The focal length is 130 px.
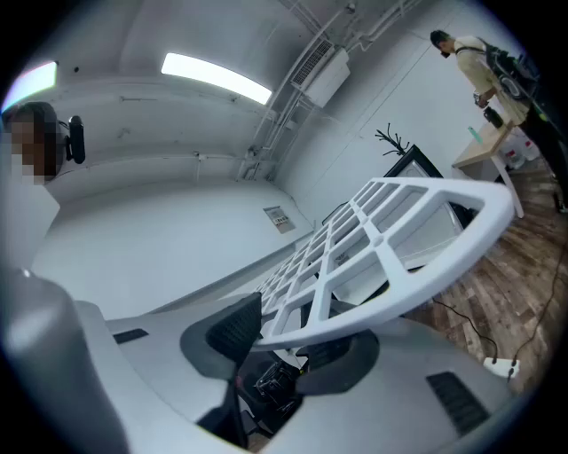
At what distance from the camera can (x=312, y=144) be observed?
215.6cm

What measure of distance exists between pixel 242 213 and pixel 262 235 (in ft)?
1.437

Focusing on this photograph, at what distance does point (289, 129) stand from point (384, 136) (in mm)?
1693

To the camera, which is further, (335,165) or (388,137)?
(335,165)

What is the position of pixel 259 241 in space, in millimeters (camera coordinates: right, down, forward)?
(-310, 209, 1763)

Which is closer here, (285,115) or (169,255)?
(169,255)

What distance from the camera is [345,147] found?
1851 millimetres

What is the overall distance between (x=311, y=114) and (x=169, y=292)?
10.303 feet

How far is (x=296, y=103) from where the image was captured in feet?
5.496

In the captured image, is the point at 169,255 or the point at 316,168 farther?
the point at 316,168

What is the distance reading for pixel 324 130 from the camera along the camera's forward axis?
6.408 ft

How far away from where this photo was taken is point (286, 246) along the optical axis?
1.967m

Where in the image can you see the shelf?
[398, 239]

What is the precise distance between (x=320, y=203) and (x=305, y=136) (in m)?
1.272

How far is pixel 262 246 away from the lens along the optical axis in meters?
1.742

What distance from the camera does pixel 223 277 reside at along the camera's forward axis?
124.3cm

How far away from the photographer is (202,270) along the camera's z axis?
1.168 m

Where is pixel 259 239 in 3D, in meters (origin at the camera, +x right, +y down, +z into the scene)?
(-0.312, 0.187, 1.779)
